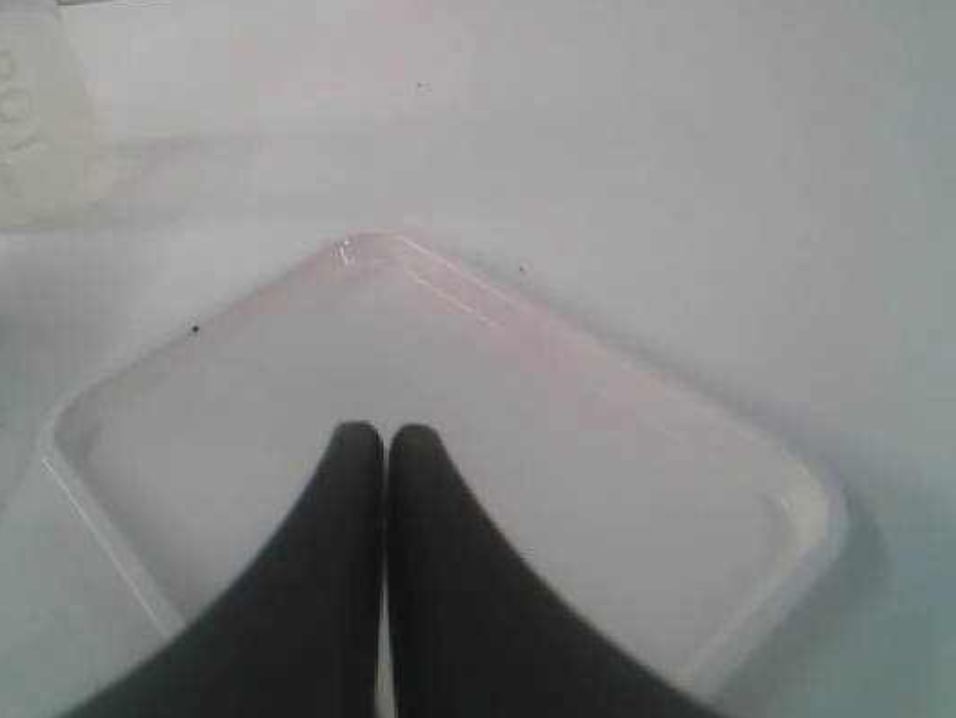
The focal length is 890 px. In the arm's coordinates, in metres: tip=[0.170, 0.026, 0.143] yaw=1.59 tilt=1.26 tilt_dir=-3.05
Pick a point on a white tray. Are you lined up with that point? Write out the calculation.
White tray: pixel (557, 406)
Spot straight below the gripper: below the picture
Offset right in the picture: about 0.037 m
Offset up in the picture: about 0.155 m
Picture right, in the arm's axes = (cos(yaw), sin(yaw)) = (cos(1.59), sin(1.59)) = (-0.019, 1.000)
Picture up, in the arm's axes = (-sin(yaw), cos(yaw)) = (-1.000, -0.019)
Move = offset right * picture right + offset up * picture up = 0.037 * (-0.019, 1.000) + 0.155 * (-1.000, -0.019) = (-0.156, 0.034) m
Target = tip + move = (0.170, 0.026) + (-0.156, 0.034) = (0.014, 0.060) m
Length of the move = sqrt((-0.156)^2 + 0.034^2) = 0.160 m
Lined up (within 0.02 m)? 0.160 >= 0.02, so no
